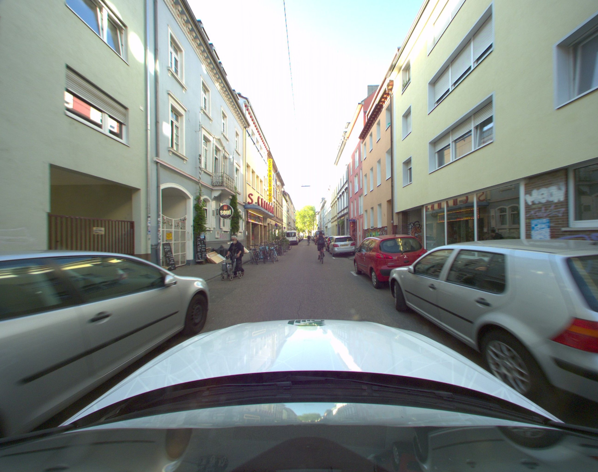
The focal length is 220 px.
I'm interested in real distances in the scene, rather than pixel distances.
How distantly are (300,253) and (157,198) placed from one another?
12639 millimetres

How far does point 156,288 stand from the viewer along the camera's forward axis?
2.90 metres

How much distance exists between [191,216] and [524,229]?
13.2m

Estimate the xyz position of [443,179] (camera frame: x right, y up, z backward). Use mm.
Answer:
(5776, 2252, -9220)

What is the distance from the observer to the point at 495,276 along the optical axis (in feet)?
7.89

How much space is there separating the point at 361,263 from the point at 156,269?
20.7 ft

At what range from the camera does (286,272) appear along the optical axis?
30.9ft

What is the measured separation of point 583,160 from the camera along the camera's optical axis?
4.61m

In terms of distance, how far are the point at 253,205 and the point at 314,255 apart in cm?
831

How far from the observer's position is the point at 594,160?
460 cm

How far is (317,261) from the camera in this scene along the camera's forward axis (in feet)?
44.3

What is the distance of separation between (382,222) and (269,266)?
31.3ft

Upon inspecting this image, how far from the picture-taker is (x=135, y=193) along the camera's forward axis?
8183mm

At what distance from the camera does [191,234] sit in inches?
464

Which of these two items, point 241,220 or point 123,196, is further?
point 241,220

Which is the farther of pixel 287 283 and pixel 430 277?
pixel 287 283

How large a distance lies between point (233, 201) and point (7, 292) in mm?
16698

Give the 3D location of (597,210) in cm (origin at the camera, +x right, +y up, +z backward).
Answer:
(618, 50, -470)

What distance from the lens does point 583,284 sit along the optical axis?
196cm

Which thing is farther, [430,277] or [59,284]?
[430,277]

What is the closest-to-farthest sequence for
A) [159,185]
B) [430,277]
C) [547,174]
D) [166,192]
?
1. [430,277]
2. [547,174]
3. [159,185]
4. [166,192]

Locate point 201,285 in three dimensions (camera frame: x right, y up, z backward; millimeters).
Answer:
(-1708, -843, -3758)

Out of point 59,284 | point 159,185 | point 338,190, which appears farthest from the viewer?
point 338,190
